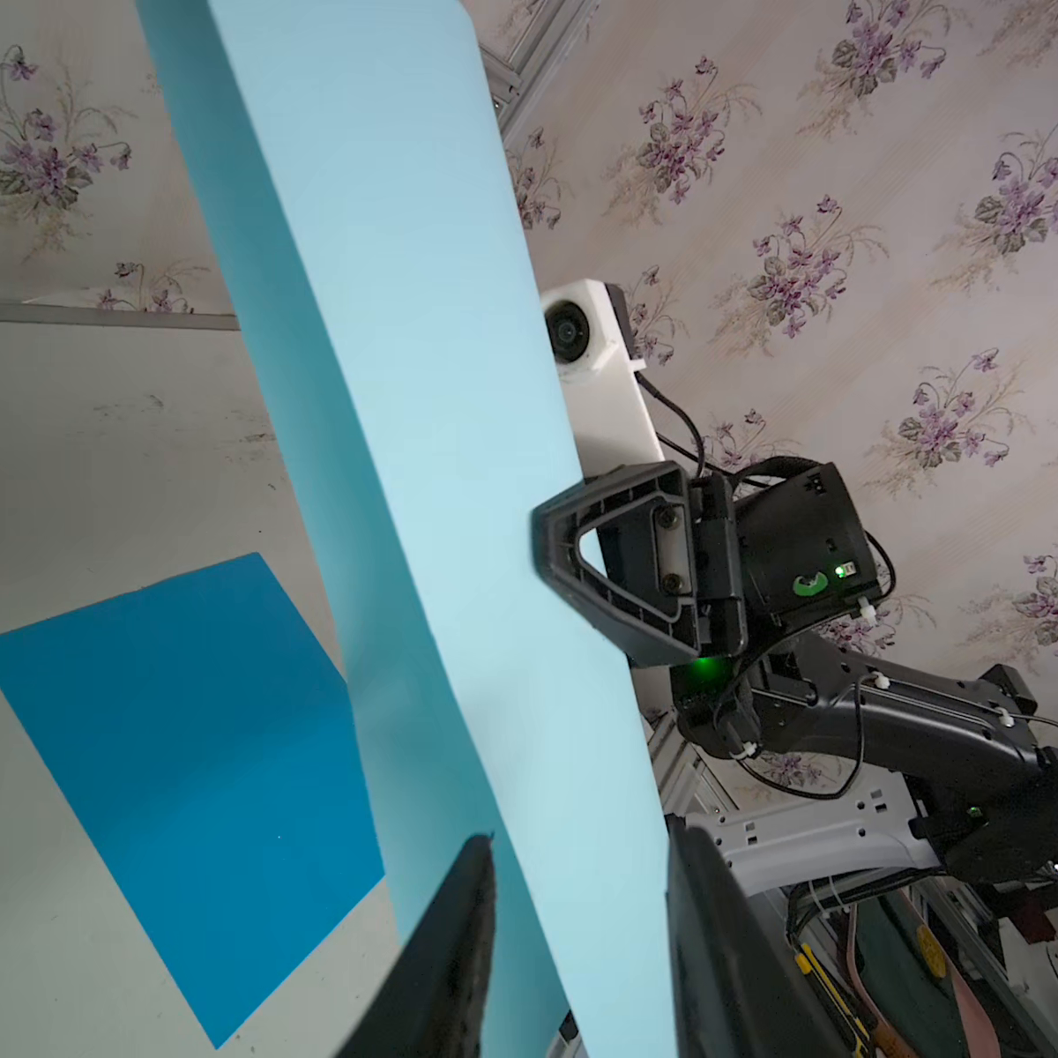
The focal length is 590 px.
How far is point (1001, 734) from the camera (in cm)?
36.7
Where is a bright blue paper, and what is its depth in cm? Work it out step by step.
Location: (175, 692)
Opposite edges: (119, 597), (323, 938)
Size in the image = √((323 - 119)² + (938 - 597)²) = 397 px
Actual size ≈ 29.7 cm
Depth = focal length × actual size / size in the image = 590 × 29.7 / 397 = 44.1 cm
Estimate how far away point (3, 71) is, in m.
0.46
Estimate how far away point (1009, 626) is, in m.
0.67
